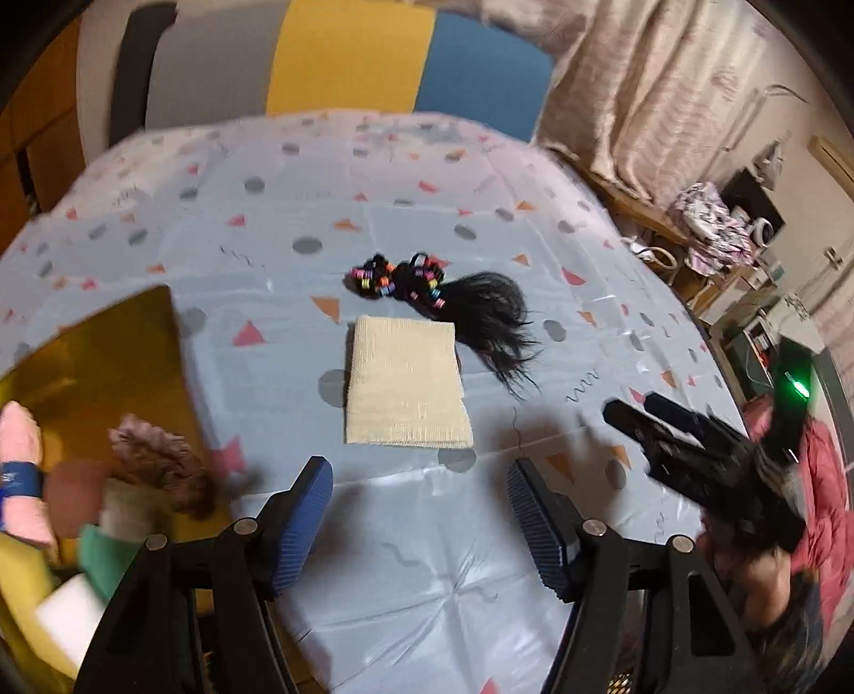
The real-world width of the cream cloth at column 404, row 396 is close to eight centimetres.
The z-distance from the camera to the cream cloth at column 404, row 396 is twenty-three centimetres.
